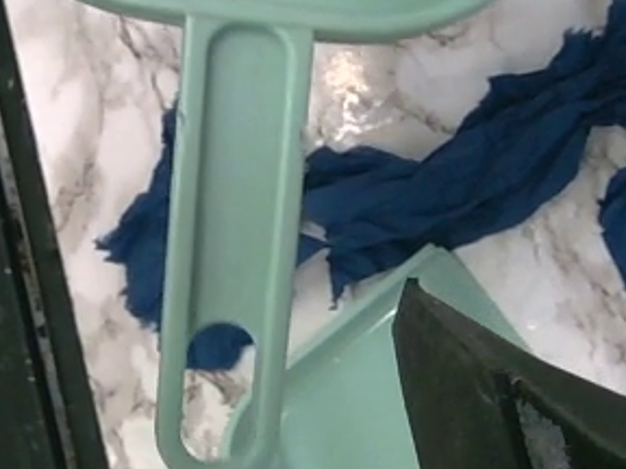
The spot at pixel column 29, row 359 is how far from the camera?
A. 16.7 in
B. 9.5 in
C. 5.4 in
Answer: A
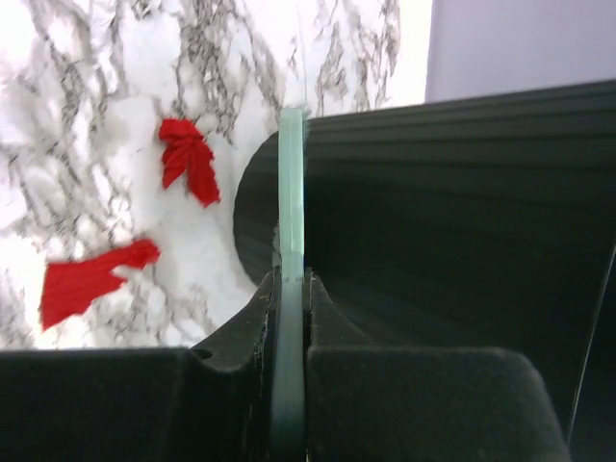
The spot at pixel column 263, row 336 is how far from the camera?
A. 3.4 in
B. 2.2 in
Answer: A
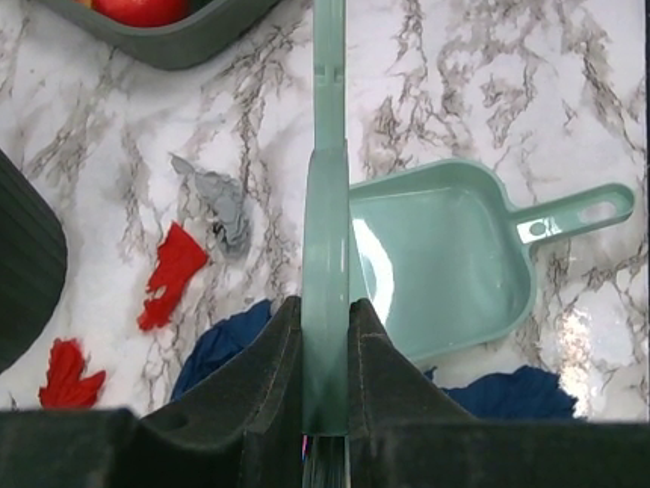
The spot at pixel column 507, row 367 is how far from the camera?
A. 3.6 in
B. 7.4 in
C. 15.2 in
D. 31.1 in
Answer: C
